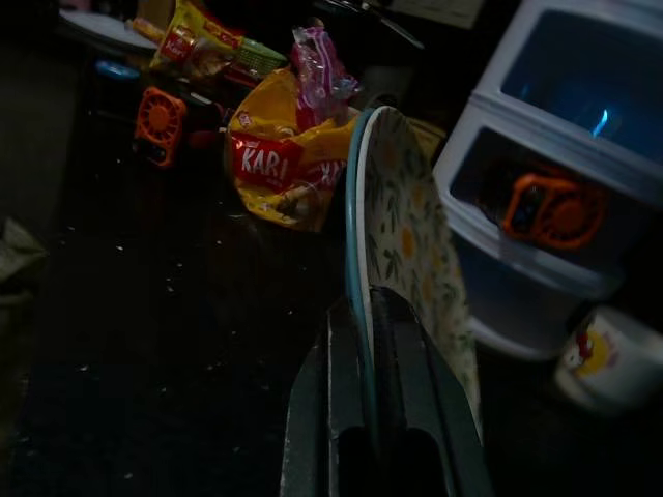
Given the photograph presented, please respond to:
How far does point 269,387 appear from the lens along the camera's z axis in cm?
27.6

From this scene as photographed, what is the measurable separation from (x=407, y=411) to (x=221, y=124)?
54.0 cm

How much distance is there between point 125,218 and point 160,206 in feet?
0.16

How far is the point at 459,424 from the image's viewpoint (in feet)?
0.22

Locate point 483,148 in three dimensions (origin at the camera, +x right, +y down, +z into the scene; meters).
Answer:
(0.154, -0.095, 0.420)

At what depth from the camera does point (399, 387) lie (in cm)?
7.1

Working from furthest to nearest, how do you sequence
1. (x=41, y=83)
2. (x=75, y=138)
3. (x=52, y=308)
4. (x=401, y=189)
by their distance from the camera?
(x=41, y=83) > (x=75, y=138) > (x=52, y=308) > (x=401, y=189)

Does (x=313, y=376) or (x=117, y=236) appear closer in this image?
(x=313, y=376)

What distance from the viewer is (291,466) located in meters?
0.06

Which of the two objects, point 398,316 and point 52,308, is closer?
point 398,316

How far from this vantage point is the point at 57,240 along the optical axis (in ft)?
1.05

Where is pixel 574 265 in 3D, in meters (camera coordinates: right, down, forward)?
(0.223, 0.021, 0.380)

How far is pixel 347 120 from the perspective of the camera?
494 millimetres

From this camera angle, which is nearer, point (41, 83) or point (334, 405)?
point (334, 405)

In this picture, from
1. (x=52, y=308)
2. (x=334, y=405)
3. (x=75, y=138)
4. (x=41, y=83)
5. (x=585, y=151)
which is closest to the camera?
(x=334, y=405)

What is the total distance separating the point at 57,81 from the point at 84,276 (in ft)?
3.00

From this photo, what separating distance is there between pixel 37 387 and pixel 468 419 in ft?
0.76

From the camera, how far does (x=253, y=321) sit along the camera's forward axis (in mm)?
327

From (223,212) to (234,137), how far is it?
0.331 feet

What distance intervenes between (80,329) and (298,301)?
0.17 meters

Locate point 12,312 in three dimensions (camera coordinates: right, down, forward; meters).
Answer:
(-0.628, 0.138, 0.823)

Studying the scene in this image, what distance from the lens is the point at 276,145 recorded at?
1.549 ft

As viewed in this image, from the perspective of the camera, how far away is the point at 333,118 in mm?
477
